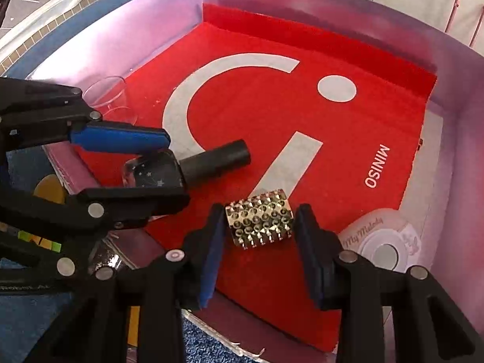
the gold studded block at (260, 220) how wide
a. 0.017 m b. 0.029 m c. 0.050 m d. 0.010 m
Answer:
b.
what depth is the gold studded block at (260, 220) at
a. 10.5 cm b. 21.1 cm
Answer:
a.
